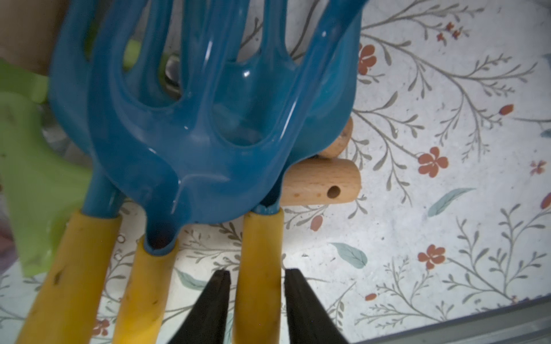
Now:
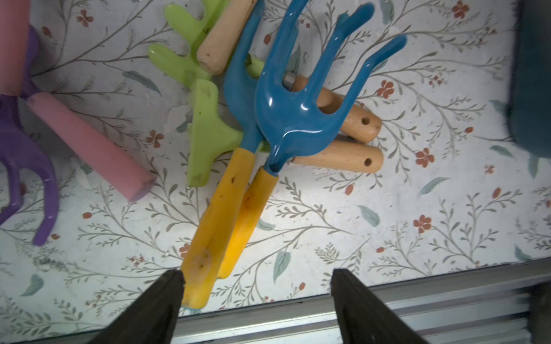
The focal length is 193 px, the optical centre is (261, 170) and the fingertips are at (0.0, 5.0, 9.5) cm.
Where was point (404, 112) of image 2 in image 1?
[396, 93]
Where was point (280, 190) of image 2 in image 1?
[212, 236]
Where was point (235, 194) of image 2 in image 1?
[60, 303]
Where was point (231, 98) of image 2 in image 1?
[65, 116]
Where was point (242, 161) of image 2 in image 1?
[79, 240]
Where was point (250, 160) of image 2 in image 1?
[101, 234]
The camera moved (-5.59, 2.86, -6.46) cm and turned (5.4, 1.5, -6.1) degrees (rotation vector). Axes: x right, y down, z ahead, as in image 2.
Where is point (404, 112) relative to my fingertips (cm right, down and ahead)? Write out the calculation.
Match in image 1: (396, 93)
Lens distortion: small
Without the rotation = (396, 93) rotated by (-5.4, -1.5, 6.1) degrees = (391, 128)
Parallax in y = 128 - 112 = 16 px
Pixels from centre = 128 - 170 = -42 px
Depth = (focal length * move down - pixels from centre * move ahead) / parallax = (193 * 2.86 - (-42) * (-6.46)) / 16 = (551.98 - 271.32) / 16 = 280.66 / 16 = 17.5 cm
Right of the camera: about 13.0 cm
Down from the camera: about -5.0 cm
Offset = (right, down, depth) - fingertips = (13.0, -5.0, 17.5) - (0.0, 5.0, 9.5) = (13.0, -10.0, 8.0) cm
Would the fingertips close on that exact spot? no
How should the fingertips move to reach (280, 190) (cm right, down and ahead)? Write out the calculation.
Match in image 1: (212, 236)
Lens distortion: small
Without the rotation = (212, 236) rotated by (-5.4, -1.5, 6.1) degrees = (197, 251)
Parallax in x = 197 - 280 = -83 px
Pixels from centre = 197 - 261 = -64 px
Depth = (focal length * move right - pixels from centre * move ahead) / parallax = (193 * (-5.59) - (-64) * (-6.46)) / (-83) = (-1078.87 - 413.44) / (-83) = -1492.31 / (-83) = 18.0 cm
Right of the camera: about 1.8 cm
Down from the camera: about 1.7 cm
Offset = (right, down, depth) - fingertips = (1.8, 1.7, 18.0) - (0.0, 5.0, 9.5) = (1.8, -3.3, 8.5) cm
Would the fingertips close on that exact spot? no
